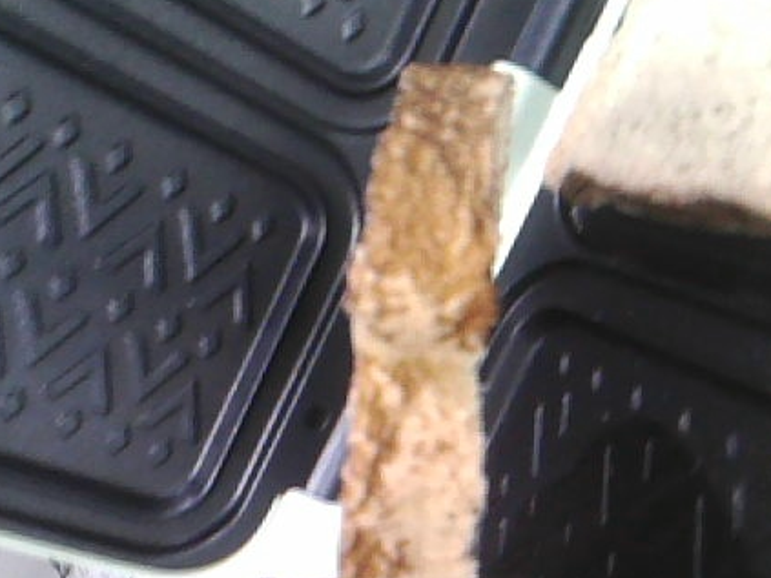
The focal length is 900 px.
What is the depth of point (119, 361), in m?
0.229
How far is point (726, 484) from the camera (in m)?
0.175
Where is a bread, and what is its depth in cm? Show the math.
Position in the image: (420, 298)
Endpoints: (346, 459), (481, 467)
Size in the image = sqrt((481 - 346)^2 + (467 - 459)^2) = 135 px
Real size: about 1.4 cm
Distance from the camera = focal length * real size / size in the image = 900 * 1.4 / 135 = 9.3 cm
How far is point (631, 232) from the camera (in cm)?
20.5
